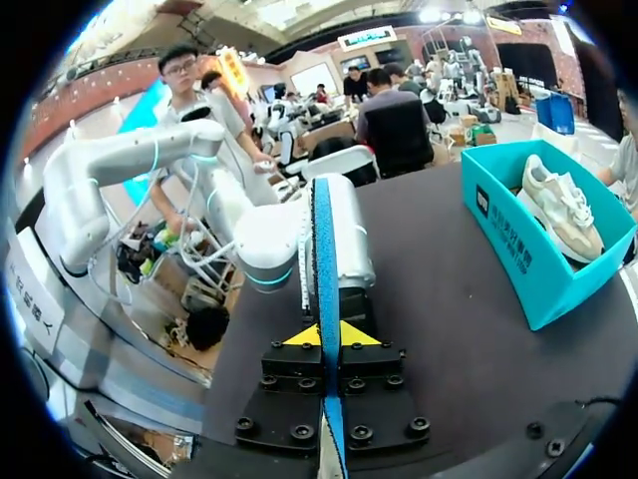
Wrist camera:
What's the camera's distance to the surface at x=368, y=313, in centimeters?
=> 24.1 cm
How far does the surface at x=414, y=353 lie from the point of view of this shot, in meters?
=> 0.274 m
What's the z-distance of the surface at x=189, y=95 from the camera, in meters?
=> 0.606 m
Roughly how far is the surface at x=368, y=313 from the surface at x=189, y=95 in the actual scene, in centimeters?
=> 110.8 cm
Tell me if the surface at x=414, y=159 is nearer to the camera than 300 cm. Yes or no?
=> yes
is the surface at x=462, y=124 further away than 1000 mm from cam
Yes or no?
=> yes
